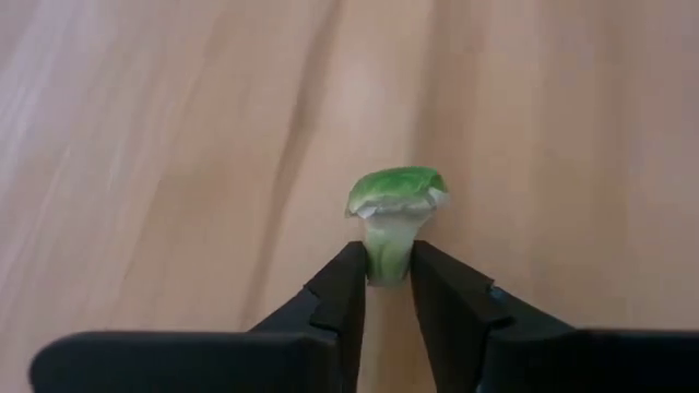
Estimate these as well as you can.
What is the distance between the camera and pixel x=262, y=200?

13.0 cm

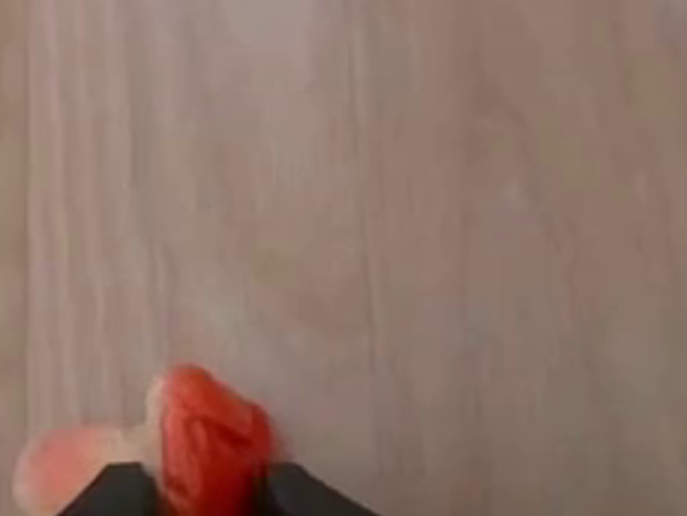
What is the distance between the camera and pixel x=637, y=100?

13.0 cm

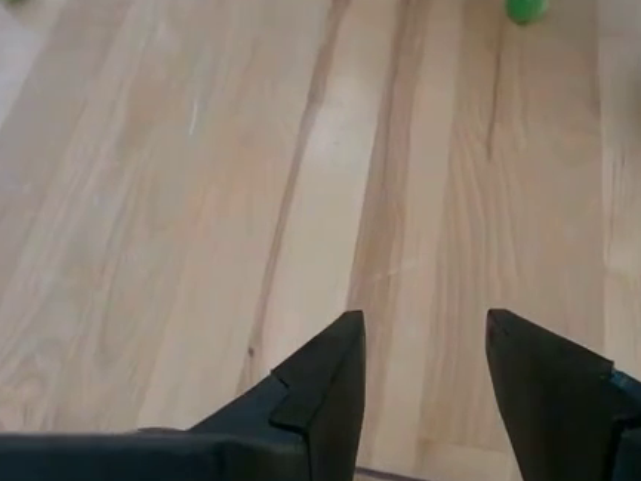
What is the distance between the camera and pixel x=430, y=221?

27.5 cm

